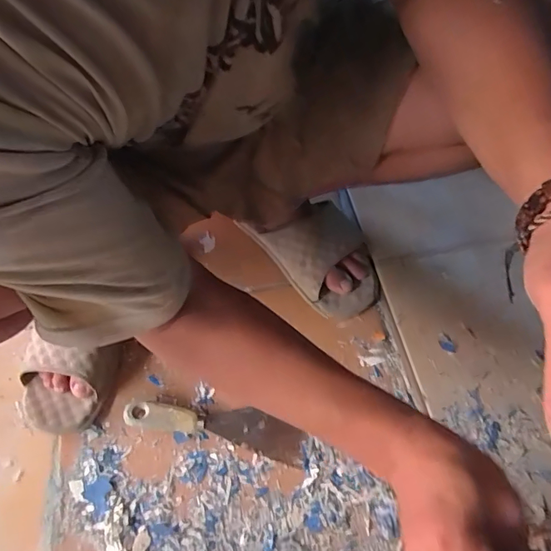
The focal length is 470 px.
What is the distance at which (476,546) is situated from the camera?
23.7cm

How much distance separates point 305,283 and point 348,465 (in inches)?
8.65

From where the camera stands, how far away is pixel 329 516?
47.0 centimetres

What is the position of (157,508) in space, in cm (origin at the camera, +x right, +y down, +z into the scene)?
(-12.1, 23.8, 47.9)

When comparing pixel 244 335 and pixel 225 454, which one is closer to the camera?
pixel 244 335

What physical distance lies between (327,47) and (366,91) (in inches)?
2.07

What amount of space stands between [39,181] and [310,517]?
0.41 meters

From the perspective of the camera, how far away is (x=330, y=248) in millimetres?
594

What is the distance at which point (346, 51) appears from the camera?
397 millimetres

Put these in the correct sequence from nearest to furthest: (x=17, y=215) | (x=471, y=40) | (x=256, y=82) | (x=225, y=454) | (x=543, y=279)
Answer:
(x=543, y=279), (x=17, y=215), (x=471, y=40), (x=256, y=82), (x=225, y=454)

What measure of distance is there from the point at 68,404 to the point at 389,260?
42.8cm

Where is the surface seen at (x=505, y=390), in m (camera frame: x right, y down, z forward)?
(0.252, 0.126, 0.512)

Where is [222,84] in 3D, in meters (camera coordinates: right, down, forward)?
(-0.036, -0.131, 0.320)

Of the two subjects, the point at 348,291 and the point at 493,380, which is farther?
the point at 348,291

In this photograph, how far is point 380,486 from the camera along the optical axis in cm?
47.9

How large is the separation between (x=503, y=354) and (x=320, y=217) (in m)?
0.28

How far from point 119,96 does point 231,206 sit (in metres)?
0.26

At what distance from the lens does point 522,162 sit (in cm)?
24.7

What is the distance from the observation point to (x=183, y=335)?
344 millimetres

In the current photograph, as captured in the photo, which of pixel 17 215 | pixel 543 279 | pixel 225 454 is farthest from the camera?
pixel 225 454

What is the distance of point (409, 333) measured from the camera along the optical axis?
55.8cm

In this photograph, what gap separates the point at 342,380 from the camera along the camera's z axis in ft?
1.06

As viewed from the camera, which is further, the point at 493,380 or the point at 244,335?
the point at 493,380
